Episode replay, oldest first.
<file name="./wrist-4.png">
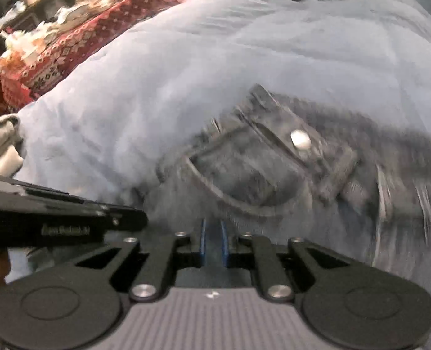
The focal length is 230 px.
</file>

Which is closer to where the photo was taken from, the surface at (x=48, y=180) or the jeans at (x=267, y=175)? The jeans at (x=267, y=175)
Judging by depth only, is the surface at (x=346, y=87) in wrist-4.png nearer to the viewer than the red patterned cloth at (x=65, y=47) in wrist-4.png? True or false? True
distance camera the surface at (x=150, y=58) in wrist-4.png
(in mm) 328 mm
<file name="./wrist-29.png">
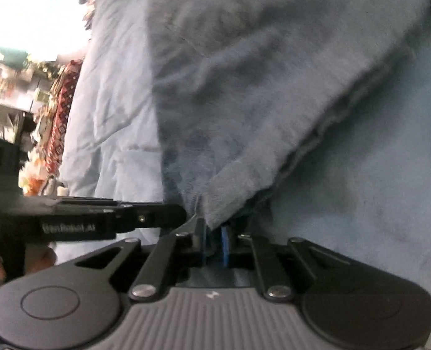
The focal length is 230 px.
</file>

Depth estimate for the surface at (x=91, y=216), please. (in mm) 130 mm
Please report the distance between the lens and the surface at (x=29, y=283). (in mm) 44 mm
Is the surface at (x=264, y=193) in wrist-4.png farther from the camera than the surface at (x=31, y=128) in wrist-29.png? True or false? False
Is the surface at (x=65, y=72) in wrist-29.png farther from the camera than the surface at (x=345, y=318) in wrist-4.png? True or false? True
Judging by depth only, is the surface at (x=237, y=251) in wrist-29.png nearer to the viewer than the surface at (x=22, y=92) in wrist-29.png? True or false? True
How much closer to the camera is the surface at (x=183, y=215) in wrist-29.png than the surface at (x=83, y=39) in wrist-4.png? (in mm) 645 mm
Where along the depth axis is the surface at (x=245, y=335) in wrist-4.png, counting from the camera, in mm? 40 mm
